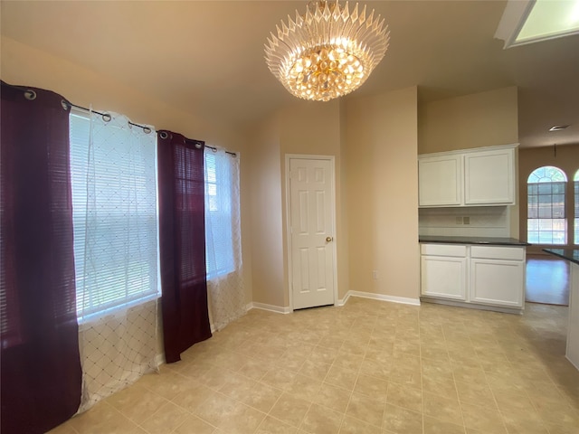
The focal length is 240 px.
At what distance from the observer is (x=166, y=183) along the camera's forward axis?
6.91ft

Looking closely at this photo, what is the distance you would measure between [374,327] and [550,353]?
1.47m

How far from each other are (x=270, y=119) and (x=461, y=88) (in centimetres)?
254

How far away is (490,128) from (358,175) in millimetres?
1853

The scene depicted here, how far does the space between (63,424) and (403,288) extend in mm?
3534

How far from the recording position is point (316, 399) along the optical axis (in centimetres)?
167

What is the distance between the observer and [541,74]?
281 cm

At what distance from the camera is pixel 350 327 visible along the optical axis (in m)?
2.66

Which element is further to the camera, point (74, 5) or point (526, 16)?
point (526, 16)

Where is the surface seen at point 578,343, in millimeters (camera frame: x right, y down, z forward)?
(2337, 1020, 1913)

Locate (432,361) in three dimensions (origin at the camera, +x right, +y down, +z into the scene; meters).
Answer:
(1.23, 1.24, 2.04)

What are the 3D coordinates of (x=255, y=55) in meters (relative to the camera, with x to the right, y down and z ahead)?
(-0.29, -1.40, 2.06)

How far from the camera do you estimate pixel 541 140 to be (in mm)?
5797

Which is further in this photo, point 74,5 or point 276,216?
point 276,216

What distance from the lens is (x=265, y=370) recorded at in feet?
6.57

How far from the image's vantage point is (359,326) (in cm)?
267

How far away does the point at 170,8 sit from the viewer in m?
1.54

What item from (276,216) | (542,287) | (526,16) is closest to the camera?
(526,16)

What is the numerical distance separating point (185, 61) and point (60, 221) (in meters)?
1.50

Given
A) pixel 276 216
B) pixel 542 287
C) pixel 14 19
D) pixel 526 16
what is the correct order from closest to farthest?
1. pixel 14 19
2. pixel 526 16
3. pixel 276 216
4. pixel 542 287

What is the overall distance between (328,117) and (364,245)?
6.18 feet

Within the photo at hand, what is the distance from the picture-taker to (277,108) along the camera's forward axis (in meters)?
2.97

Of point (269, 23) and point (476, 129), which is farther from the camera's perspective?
point (476, 129)
